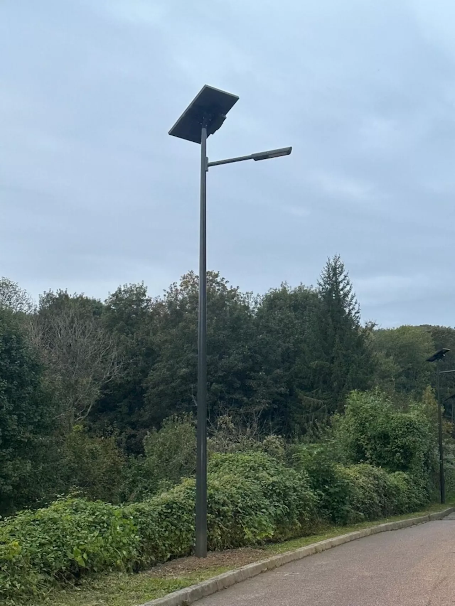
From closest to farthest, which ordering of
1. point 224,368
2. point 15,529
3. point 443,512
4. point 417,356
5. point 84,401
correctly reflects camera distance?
point 15,529 → point 443,512 → point 84,401 → point 224,368 → point 417,356

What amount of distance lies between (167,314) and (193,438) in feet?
61.8

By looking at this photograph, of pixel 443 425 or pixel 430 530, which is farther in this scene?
pixel 443 425

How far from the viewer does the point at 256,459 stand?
12.7 metres

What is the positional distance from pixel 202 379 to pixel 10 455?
14.4 meters

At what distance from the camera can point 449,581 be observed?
7.39m

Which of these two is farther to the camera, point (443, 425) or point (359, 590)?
point (443, 425)

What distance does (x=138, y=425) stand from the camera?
40562 millimetres

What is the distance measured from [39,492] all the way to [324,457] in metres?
12.0

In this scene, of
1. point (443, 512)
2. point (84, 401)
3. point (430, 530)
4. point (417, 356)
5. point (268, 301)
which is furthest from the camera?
point (417, 356)

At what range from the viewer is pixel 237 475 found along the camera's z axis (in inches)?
459

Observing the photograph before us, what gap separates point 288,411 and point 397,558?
34.0 m

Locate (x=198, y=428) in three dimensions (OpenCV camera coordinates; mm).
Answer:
(-428, 1855, 8789)

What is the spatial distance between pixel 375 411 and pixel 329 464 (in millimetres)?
9746

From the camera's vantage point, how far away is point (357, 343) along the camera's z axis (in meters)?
44.2

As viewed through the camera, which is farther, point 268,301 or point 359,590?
point 268,301

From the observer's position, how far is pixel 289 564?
889cm

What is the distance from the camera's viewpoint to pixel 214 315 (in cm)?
4347

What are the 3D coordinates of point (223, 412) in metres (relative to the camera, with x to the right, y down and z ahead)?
(-0.27, 7.35, 39.91)

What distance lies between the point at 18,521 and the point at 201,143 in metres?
6.19

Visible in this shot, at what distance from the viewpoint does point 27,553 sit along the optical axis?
603 centimetres

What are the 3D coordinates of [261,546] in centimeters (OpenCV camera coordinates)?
(56, 405, 989)

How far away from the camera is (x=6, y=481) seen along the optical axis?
20016mm
